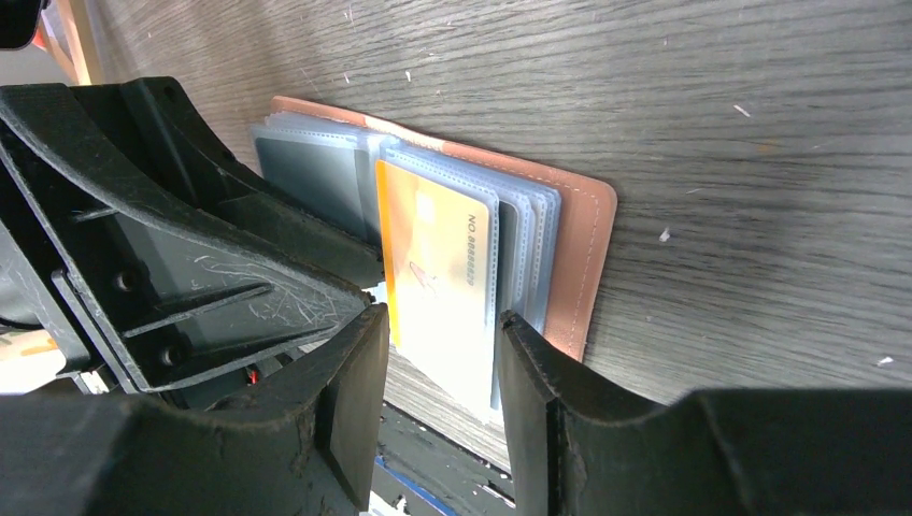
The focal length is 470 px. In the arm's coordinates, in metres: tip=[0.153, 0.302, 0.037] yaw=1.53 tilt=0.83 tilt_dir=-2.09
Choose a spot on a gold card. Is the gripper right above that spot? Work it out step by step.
Gold card: at (435, 220)
Going straight down, the gripper lands at: (464, 305)
Gap right in the picture ~ -0.013 m
Gap up in the picture ~ 0.026 m
Picture right, in the arm's axes = (cos(yaw), sin(yaw)) = (cos(1.53), sin(1.53)) = (0.041, 0.999)
Picture up, in the arm's axes = (-sin(yaw), cos(yaw)) = (-0.999, 0.041)
Move = gap right * picture right + gap up * picture up = -0.013 * (0.041, 0.999) + 0.026 * (-0.999, 0.041) = (-0.027, -0.012) m
New position = tip + move = (0.153, 0.302) + (-0.027, -0.012) = (0.126, 0.290) m
Length of the move = sqrt((-0.027)**2 + (-0.012)**2) = 0.030 m
Lined up (within 0.02 m)? 0.030 >= 0.02, so no
